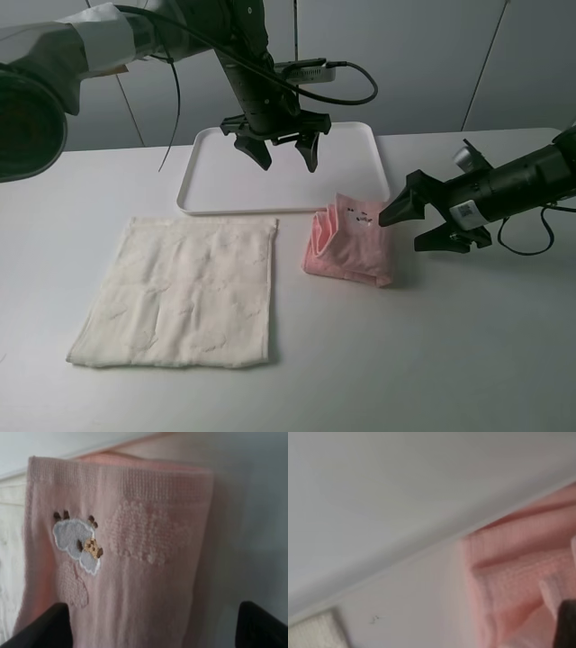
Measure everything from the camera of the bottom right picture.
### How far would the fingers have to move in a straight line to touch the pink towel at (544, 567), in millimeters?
120 millimeters.

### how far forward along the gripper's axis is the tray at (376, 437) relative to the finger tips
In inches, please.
3.7 inches.

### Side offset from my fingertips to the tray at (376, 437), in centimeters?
Left by 1.1 centimeters.

